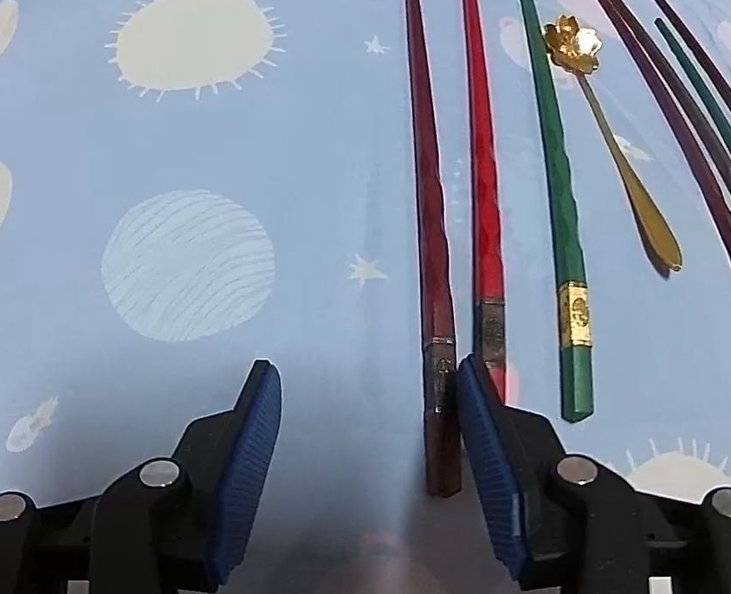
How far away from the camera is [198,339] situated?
131 mm

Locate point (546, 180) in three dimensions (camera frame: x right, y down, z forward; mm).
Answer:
(61, -38, 167)

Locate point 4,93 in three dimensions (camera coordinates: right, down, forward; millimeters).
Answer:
(-134, -70, 153)

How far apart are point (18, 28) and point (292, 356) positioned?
0.179 meters

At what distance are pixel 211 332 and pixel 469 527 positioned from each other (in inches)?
3.16

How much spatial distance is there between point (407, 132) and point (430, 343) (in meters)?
0.072

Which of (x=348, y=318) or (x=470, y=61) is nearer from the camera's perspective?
(x=348, y=318)

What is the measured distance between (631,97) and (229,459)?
0.205 m

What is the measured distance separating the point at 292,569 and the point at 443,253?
0.306 feet

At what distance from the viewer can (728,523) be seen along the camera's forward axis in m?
0.064

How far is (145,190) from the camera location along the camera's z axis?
0.146m

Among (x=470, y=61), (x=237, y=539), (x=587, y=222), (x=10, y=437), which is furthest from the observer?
(x=470, y=61)

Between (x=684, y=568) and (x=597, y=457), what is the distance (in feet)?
0.209

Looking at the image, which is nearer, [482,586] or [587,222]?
[482,586]

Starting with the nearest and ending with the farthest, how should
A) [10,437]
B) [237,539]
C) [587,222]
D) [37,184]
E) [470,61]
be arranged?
[237,539]
[10,437]
[37,184]
[587,222]
[470,61]

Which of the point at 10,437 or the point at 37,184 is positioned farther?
the point at 37,184

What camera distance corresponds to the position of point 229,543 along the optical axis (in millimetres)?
77

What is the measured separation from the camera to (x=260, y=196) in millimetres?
150

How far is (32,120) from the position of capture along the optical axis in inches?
5.90

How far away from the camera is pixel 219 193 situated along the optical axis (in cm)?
14.9

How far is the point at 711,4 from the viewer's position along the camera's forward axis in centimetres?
25.2

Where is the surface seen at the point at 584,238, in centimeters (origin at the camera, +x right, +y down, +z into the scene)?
(7.0, -1.7, 15.9)

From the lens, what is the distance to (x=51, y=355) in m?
0.123
